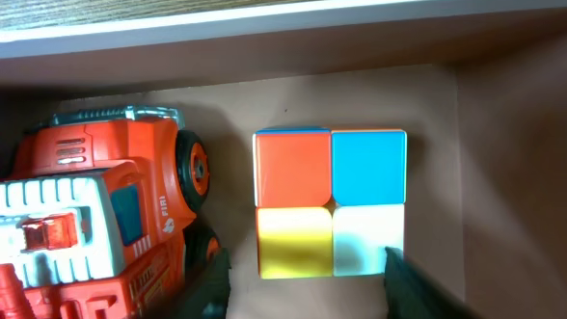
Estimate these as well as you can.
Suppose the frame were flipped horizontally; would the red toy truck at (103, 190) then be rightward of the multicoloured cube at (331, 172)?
yes
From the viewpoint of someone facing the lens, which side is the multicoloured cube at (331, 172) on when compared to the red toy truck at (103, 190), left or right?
left
